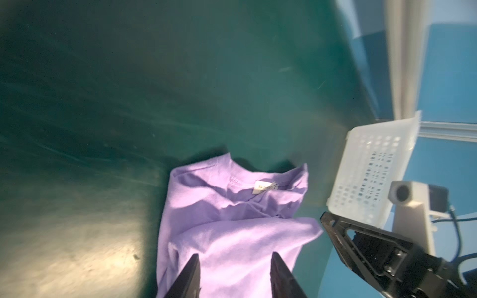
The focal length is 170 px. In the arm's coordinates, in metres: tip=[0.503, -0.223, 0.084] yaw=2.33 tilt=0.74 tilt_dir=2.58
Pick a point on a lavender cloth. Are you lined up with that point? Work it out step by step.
Lavender cloth: pixel (222, 222)
Going straight down, the gripper lands at: (184, 207)
Offset right in the picture: about 0.032 m
Offset up in the picture: about -0.024 m
Picture right, in the arm's axes = (cos(yaw), sin(yaw)) = (cos(2.33), sin(2.33)) = (-0.688, 0.725)
Picture up, in the arm's axes = (-sin(yaw), cos(yaw)) = (-0.725, -0.688)
Move = offset right * picture right + offset up * picture up = 0.032 * (-0.688, 0.725) + (-0.024) * (-0.725, -0.688) = (-0.005, 0.040) m
Goal = tip + move = (0.503, -0.223) + (-0.005, 0.040) = (0.498, -0.183) m
Length of the move = sqrt((-0.005)^2 + 0.040^2) = 0.040 m
Lined up (within 0.02 m)? 0.040 >= 0.02, so no
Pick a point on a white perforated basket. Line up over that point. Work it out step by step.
White perforated basket: pixel (380, 144)
Going straight down, the gripper lands at: (184, 207)
Offset right in the picture: about 0.374 m
Offset up in the picture: about 0.009 m
Picture right, in the arm's axes = (cos(yaw), sin(yaw)) = (cos(2.33), sin(2.33)) = (-0.688, 0.725)
Picture up, in the arm's axes = (-sin(yaw), cos(yaw)) = (-0.725, -0.688)
Move = offset right * picture right + offset up * picture up = 0.374 * (-0.688, 0.725) + 0.009 * (-0.725, -0.688) = (-0.264, 0.265) m
Goal = tip + move = (0.503, -0.223) + (-0.264, 0.265) = (0.239, 0.042) m
Length of the move = sqrt((-0.264)^2 + 0.265^2) = 0.374 m
Lined up already (within 0.02 m)? 0.374 >= 0.02, so no
